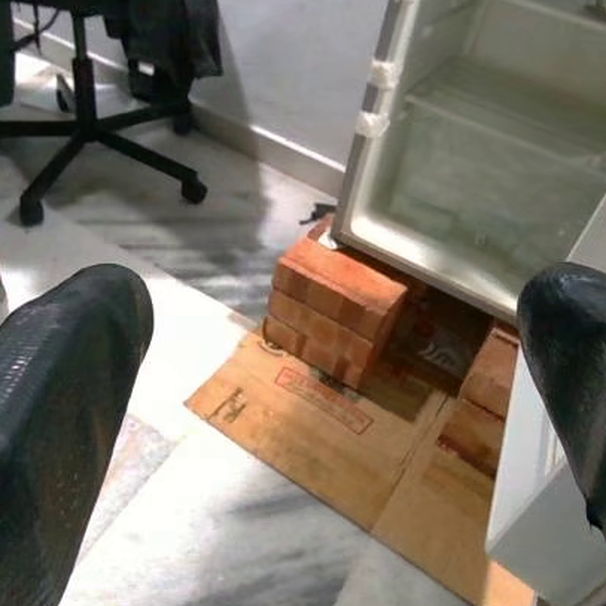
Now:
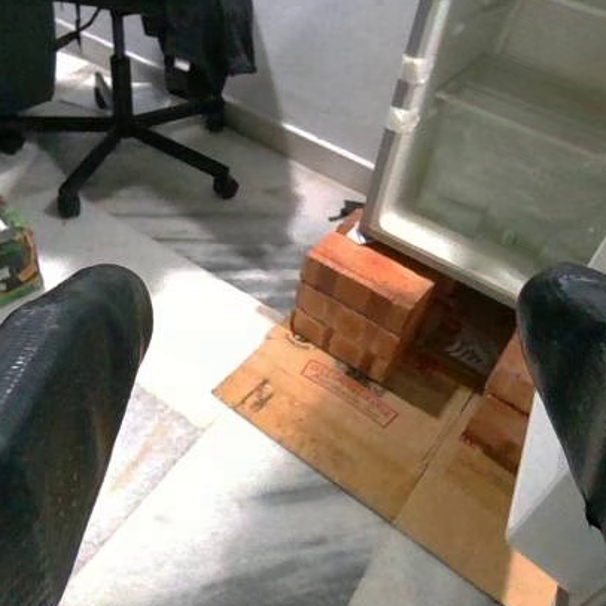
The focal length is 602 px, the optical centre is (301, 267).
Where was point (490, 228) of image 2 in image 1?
[462, 231]
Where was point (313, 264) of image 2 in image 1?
[284, 270]
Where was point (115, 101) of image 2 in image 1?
[78, 105]
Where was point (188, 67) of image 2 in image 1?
[152, 71]
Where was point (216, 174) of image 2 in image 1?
[184, 179]
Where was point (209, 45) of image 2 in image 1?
[174, 47]
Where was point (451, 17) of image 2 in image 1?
[420, 20]
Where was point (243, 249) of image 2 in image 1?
[213, 255]
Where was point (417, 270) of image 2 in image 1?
[389, 274]
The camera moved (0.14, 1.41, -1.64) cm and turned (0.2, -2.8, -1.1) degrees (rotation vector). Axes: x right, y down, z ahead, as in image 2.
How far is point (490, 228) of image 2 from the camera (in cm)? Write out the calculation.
In image 1: (462, 231)
Lens distortion: small
Corrected for the turn = (462, 231) rotated by (-0.2, 2.8, 1.1) degrees = (495, 236)
Shift in y = 236 − 228 = 8 px, too small to triangulate
Estimated depth ≈ 99.8 cm
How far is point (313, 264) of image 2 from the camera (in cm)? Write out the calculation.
In image 1: (284, 270)
Lens distortion: small
Corrected for the turn = (284, 270) rotated by (-0.2, 2.8, 1.1) degrees = (313, 272)
Shift in y = 272 − 264 = 8 px, too small to triangulate
Estimated depth ≈ 101.2 cm
